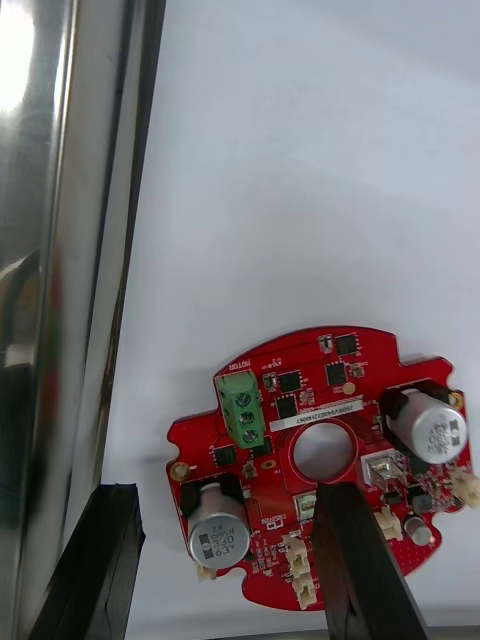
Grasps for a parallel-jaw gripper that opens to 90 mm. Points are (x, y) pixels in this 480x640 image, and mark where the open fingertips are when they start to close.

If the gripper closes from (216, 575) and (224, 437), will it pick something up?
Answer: Yes

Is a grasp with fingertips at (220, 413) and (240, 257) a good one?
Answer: No

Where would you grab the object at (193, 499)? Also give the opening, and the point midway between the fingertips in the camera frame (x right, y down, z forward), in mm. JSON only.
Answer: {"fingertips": [[139, 518], [282, 499]], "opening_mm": 41, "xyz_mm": [-5, 56, 110]}

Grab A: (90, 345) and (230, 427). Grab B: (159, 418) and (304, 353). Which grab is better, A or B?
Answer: B

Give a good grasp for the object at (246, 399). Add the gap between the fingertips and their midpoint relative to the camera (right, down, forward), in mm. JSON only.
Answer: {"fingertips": [[182, 420], [296, 387]], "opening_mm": 33, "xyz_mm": [3, 26, 108]}

